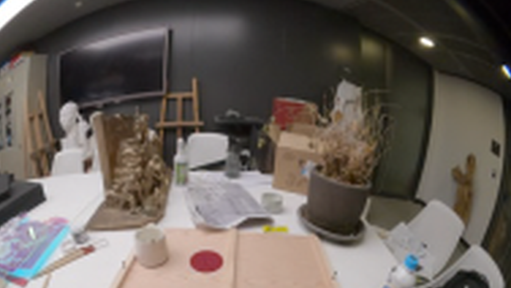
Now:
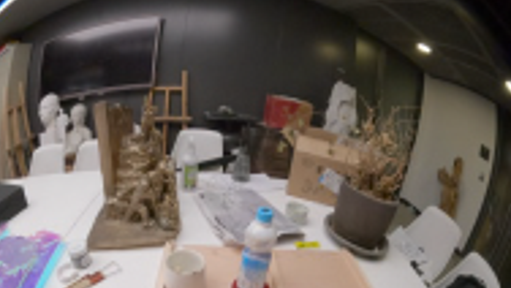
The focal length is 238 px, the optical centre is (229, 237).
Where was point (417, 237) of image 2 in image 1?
[420, 232]
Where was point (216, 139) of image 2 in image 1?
[221, 142]
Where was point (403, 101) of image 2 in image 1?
[414, 100]
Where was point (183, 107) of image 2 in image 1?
[195, 112]
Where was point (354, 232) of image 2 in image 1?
[323, 217]
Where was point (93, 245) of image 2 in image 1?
[91, 227]
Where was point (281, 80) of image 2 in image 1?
[288, 82]
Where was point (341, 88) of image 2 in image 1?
[345, 87]
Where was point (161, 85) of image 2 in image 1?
[173, 92]
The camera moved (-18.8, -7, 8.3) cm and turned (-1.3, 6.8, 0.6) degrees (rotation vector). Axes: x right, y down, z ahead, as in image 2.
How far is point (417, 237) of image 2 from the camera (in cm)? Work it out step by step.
In image 1: (420, 232)
Lens distortion: too large to triangulate
Depth by eye ≈ 128.7 cm
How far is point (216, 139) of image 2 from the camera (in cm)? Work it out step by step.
In image 1: (221, 142)
Lens distortion: too large to triangulate
Depth by eye ≈ 176.3 cm
